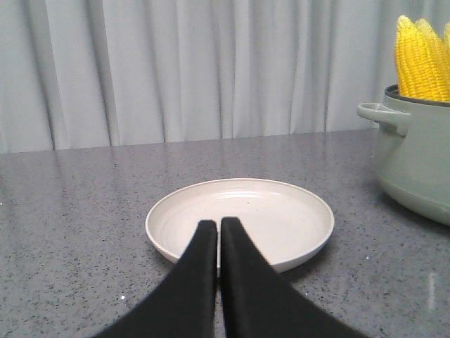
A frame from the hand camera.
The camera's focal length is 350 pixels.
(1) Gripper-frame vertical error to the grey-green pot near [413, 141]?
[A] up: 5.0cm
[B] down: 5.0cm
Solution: B
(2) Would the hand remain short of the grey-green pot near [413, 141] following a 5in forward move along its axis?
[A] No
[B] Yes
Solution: B
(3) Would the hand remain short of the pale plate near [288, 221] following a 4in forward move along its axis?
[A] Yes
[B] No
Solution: A
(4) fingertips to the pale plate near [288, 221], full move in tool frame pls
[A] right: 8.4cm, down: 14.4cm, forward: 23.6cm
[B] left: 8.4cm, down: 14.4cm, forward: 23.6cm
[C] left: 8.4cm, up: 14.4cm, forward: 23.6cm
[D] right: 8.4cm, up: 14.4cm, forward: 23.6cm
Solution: A
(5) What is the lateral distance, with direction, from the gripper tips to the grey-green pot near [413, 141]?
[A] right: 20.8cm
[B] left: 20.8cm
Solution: A
